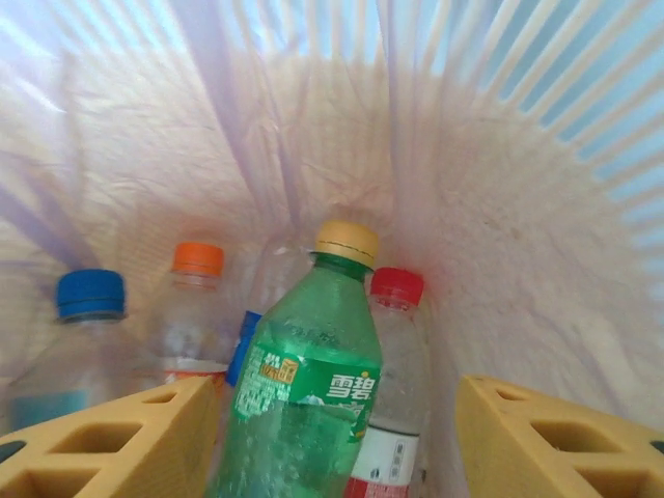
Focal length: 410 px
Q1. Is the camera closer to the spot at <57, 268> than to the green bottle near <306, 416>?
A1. no

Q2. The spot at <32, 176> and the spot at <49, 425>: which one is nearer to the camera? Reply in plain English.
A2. That's the spot at <49, 425>.

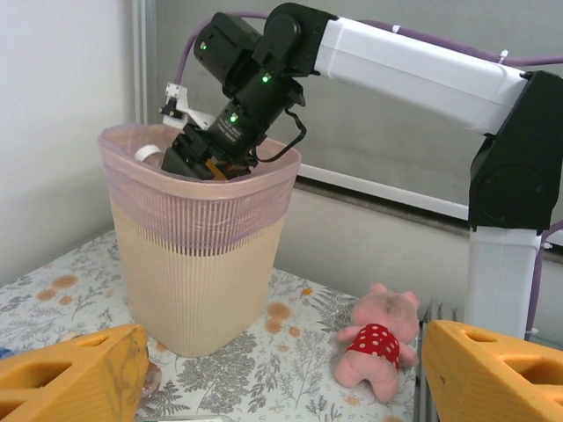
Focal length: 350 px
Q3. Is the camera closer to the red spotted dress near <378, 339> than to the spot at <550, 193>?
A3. no

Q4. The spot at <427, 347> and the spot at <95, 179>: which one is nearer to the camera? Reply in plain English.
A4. That's the spot at <427, 347>.

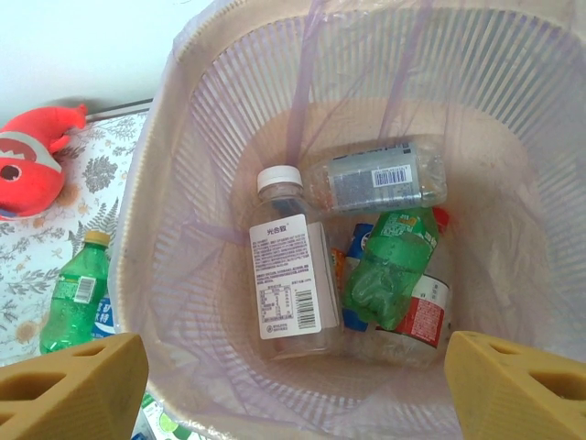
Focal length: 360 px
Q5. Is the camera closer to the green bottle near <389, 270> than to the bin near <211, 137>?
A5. no

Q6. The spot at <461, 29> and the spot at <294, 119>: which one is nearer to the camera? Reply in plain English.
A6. That's the spot at <461, 29>.

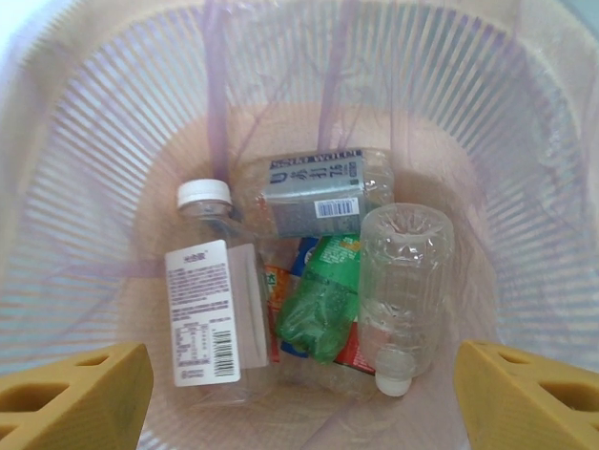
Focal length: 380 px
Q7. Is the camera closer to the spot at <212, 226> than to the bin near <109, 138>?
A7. no

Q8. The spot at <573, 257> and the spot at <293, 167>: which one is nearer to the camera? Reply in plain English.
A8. That's the spot at <573, 257>.

